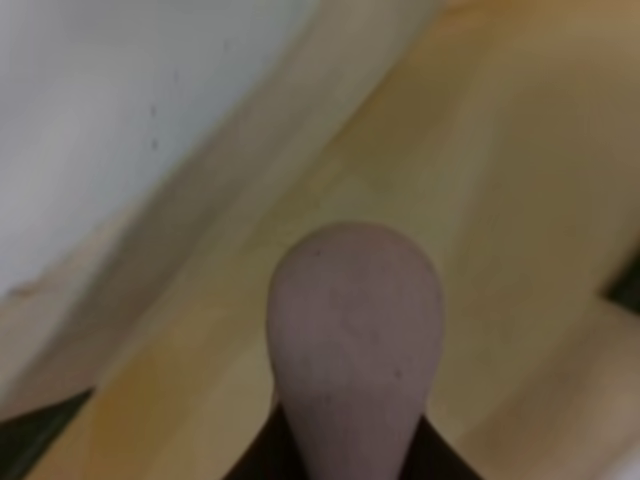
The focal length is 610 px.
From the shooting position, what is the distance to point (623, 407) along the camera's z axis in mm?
260

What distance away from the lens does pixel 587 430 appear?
26.2cm

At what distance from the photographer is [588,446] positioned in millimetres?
260
